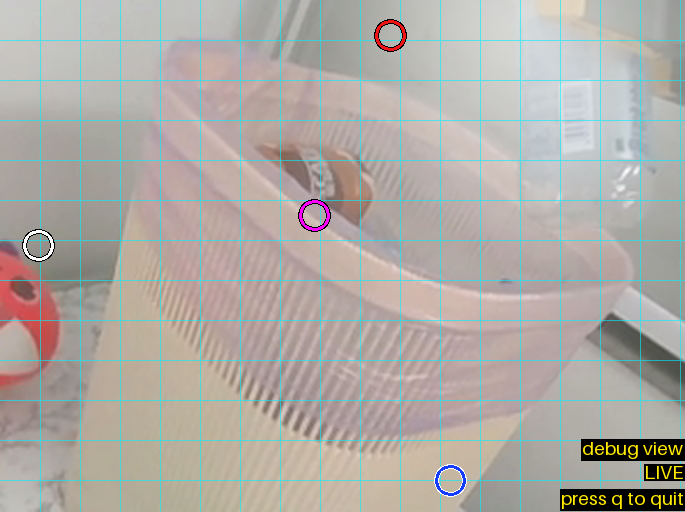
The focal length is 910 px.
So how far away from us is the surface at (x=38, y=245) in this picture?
85.5cm.
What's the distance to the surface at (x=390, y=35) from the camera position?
88.1cm.
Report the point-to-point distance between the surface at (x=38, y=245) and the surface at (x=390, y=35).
38.2cm.
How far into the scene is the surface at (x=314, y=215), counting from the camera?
38.7cm.
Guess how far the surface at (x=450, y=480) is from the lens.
47.3cm.
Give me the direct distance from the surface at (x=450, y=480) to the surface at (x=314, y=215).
17.5cm.
